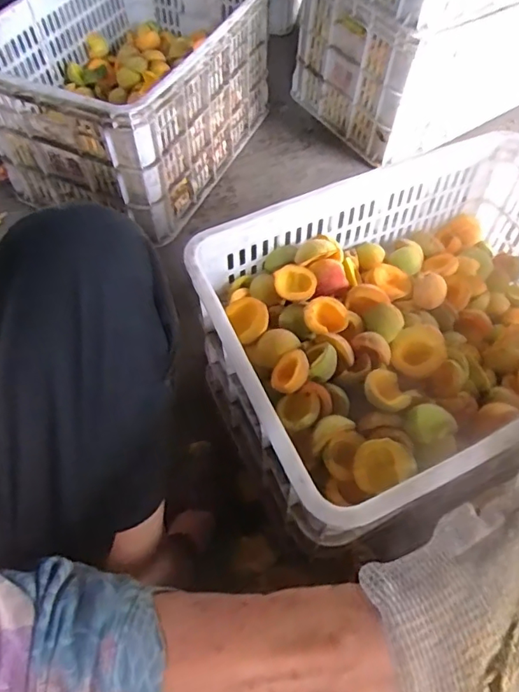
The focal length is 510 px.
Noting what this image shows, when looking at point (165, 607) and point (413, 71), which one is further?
point (413, 71)

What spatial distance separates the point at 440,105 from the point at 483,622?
1011 mm

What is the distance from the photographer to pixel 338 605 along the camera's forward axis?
0.242 m

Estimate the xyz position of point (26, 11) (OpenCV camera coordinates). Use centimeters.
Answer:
(-36.9, -53.2, 77.3)

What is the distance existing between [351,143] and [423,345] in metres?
0.608

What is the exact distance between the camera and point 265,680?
243 millimetres

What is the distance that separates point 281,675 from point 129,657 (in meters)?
0.078

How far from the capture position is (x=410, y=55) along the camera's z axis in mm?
810

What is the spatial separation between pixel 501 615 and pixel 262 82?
1028mm

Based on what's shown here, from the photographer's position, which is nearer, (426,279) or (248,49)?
(426,279)

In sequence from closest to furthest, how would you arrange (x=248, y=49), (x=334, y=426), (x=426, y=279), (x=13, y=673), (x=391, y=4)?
(x=13, y=673), (x=334, y=426), (x=426, y=279), (x=391, y=4), (x=248, y=49)

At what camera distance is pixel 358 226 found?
668 mm

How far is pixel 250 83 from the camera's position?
968mm

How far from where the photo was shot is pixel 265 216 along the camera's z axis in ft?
1.915

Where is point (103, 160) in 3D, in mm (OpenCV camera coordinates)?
(-243, -293, 779)

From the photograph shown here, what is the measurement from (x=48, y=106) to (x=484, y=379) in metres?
0.715

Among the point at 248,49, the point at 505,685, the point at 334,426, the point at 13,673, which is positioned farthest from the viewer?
the point at 248,49

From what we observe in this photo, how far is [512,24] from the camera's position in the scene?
0.892 meters

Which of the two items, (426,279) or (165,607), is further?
(426,279)

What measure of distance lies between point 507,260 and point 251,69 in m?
0.604

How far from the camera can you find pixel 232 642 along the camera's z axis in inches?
9.95

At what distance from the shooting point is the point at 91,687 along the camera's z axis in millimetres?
266

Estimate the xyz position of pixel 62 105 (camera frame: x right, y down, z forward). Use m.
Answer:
(-0.285, -0.351, 0.717)
